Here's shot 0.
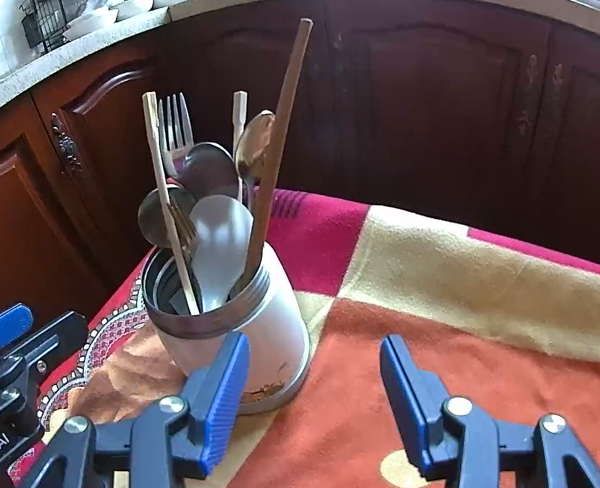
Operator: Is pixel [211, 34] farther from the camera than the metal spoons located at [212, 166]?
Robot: Yep
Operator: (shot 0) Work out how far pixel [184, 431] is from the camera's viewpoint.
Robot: 0.069 m
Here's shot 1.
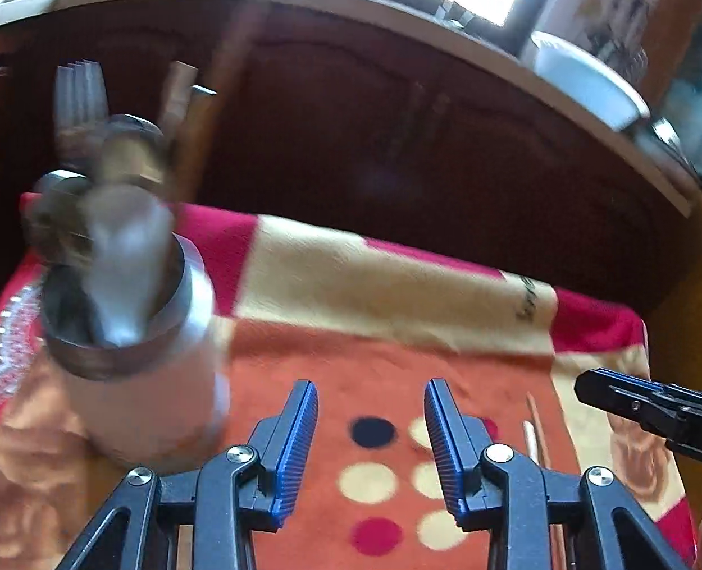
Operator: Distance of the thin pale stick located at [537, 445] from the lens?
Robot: 0.269 m
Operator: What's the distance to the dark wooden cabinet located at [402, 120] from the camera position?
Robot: 0.587 m
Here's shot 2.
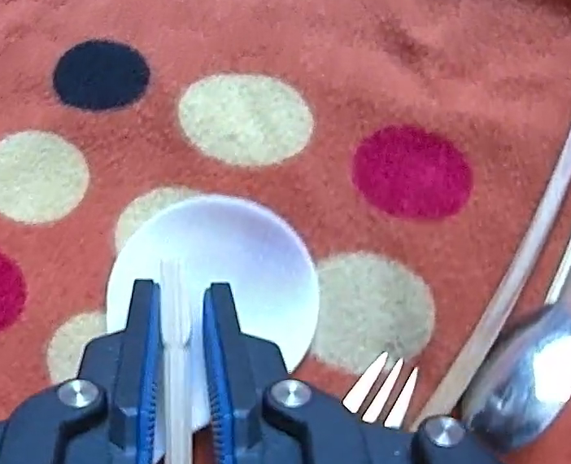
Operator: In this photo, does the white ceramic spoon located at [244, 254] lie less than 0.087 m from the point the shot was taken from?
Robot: Nope
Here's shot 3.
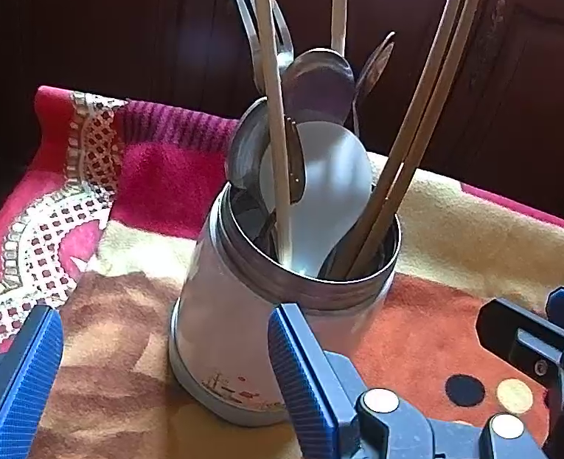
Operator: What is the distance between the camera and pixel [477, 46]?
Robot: 0.640 m
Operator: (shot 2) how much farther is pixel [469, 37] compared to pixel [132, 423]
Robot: 0.073 m
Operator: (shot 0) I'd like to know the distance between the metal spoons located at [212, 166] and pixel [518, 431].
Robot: 0.196 m
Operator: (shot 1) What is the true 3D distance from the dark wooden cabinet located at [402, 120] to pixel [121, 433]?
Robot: 0.627 m
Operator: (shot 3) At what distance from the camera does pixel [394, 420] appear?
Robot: 0.082 m
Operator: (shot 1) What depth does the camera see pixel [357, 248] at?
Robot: 0.312 m
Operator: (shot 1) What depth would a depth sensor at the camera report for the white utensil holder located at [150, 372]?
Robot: 0.118 m
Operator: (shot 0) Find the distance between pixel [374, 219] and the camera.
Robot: 0.305 m
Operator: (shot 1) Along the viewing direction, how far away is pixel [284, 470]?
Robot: 0.075 m
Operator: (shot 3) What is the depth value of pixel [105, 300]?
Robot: 0.279 m
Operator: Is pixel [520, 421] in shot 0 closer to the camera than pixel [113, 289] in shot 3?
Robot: Yep
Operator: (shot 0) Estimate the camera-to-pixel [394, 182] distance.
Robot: 0.702 m
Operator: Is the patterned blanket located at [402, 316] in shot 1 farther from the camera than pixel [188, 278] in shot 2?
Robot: Yep
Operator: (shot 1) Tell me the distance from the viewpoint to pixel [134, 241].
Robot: 0.135 m
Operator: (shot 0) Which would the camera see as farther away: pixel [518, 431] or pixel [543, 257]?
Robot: Pixel [543, 257]
